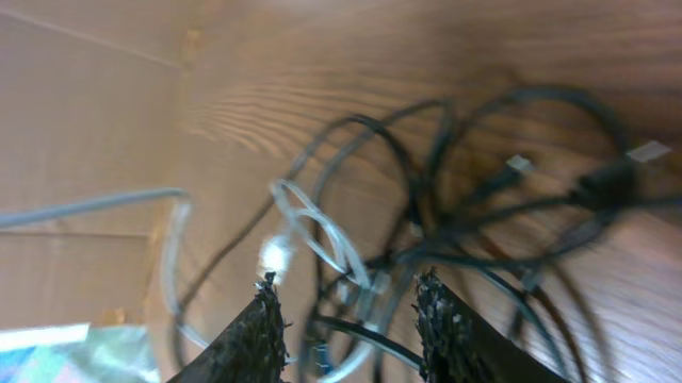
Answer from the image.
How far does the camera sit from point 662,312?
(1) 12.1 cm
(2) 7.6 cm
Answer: (1)
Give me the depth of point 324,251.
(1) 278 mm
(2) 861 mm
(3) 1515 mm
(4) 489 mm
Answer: (1)
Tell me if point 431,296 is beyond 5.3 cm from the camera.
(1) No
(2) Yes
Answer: (2)
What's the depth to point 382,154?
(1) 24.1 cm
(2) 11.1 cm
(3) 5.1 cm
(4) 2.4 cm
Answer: (1)
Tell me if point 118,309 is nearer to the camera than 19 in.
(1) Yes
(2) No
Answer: (2)
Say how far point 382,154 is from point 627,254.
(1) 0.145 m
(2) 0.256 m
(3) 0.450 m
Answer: (1)
